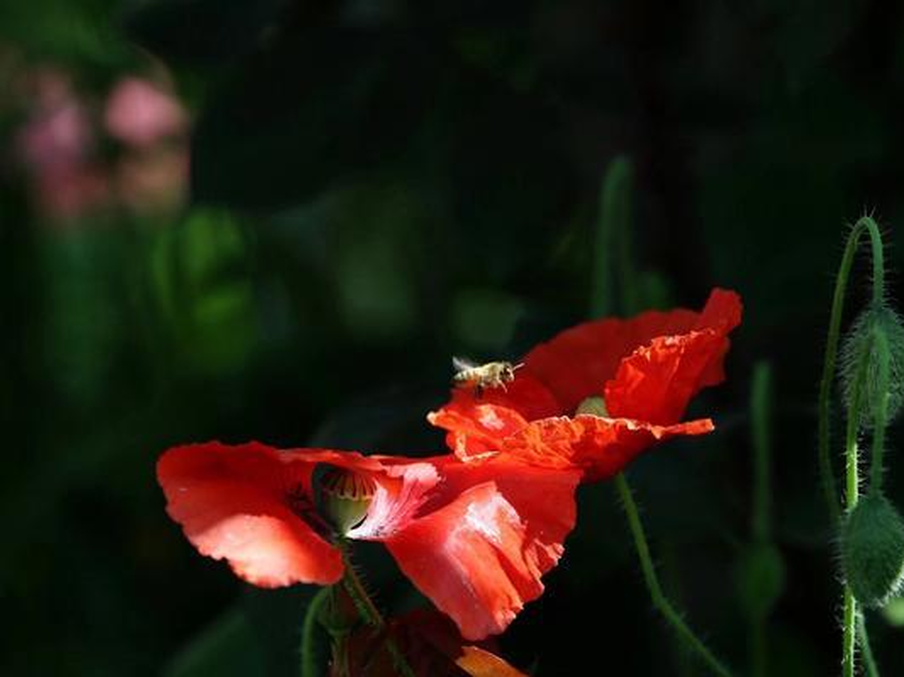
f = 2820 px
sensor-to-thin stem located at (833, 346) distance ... 53 centimeters
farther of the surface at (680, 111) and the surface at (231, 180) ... the surface at (680, 111)
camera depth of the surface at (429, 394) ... 65 centimeters
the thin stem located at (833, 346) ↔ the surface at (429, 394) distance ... 14 centimeters
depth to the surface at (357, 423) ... 63 centimeters
